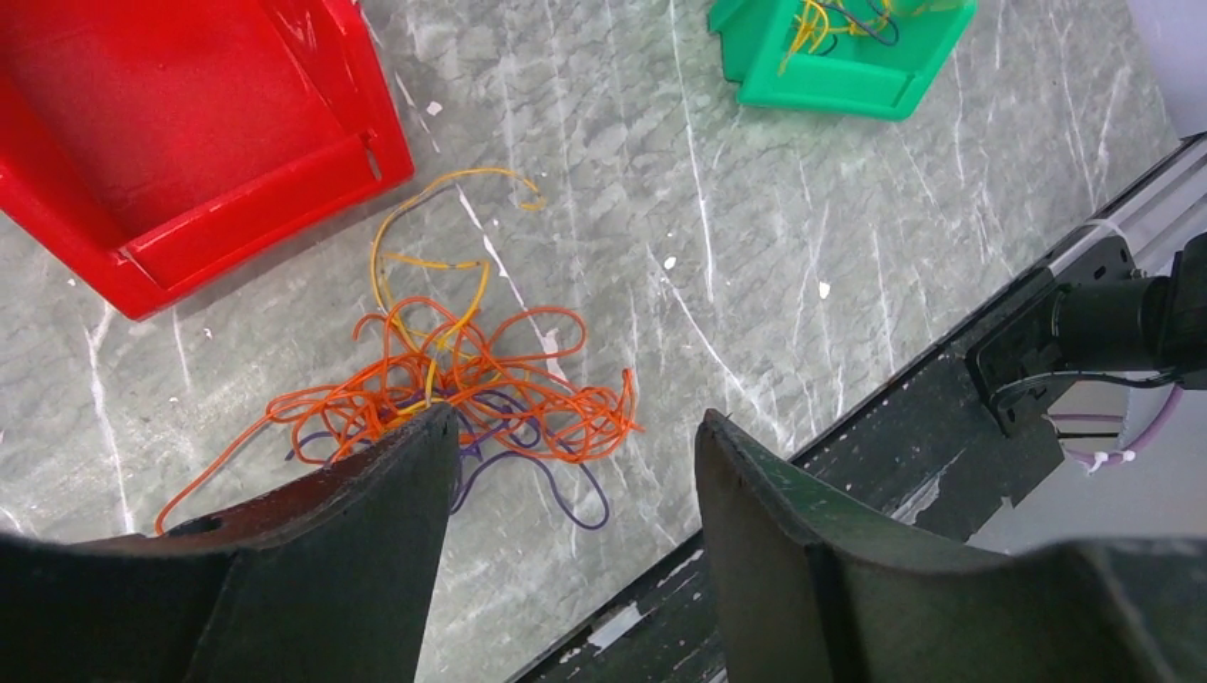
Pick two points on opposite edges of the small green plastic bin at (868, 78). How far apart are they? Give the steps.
True size: about 12.3 cm
Edges: (723, 59), (944, 59)
Size in pixels = 944 - 723 = 221 px
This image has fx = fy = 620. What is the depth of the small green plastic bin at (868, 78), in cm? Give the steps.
Depth = focal length * true size / size in pixels = 620 * 12.3 / 221 = 34.5 cm
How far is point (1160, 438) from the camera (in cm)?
49.2
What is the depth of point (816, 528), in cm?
7.6
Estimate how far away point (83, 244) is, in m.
0.19
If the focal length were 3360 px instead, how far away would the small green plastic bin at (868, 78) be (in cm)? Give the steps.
Depth = focal length * true size / size in pixels = 3360 * 12.3 / 221 = 187.0 cm
